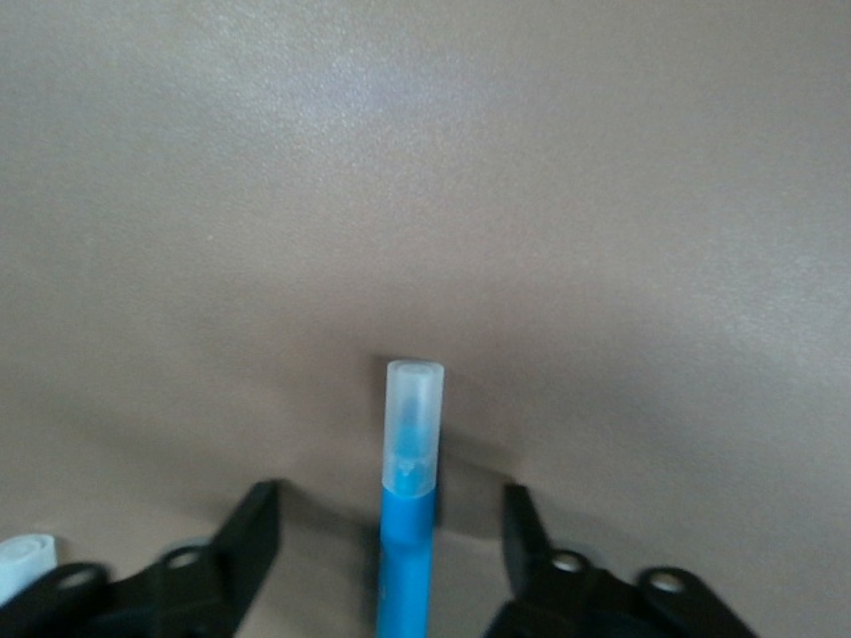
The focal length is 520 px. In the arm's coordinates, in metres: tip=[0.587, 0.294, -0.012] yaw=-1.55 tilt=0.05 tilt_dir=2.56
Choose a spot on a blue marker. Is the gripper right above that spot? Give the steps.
Blue marker: at (406, 532)
Going straight down, the gripper lands at: (394, 508)
Offset right in the image ≈ 0.005 m
Offset up in the image ≈ 0.003 m
Image right, in the arm's axes = (cos(yaw), sin(yaw)) = (cos(-1.55), sin(-1.55)) = (0.021, -1.000)
Image up, in the arm's axes = (-sin(yaw), cos(yaw)) = (1.000, 0.021)
Move = offset right × image right + offset up × image up = 0.005 × (0.021, -1.000) + 0.003 × (1.000, 0.021) = (0.003, -0.005) m
New position = tip + move = (0.587, 0.294) + (0.003, -0.005) = (0.590, 0.289) m
Distance to move = √(0.003² + (-0.005)²) = 0.006 m
Lined up (within 0.02 m)? 0.006 < 0.02, so yes
